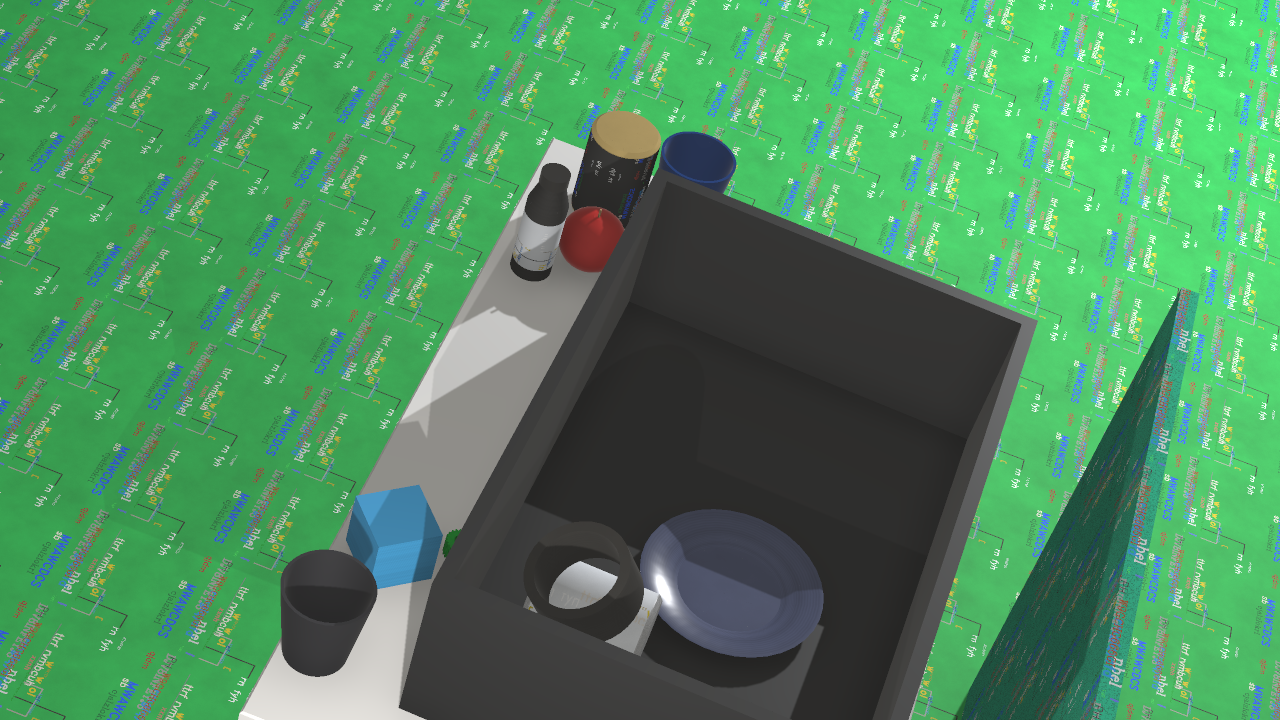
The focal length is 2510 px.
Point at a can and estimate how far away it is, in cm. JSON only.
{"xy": [617, 164], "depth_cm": 257.6}
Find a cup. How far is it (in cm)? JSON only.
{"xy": [323, 609], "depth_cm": 217.9}
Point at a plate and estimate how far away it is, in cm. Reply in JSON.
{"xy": [732, 583], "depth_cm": 232.9}
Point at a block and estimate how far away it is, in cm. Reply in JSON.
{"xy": [395, 535], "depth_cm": 220.5}
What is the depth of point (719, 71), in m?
3.887
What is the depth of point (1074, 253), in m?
3.774
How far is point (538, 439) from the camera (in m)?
2.251
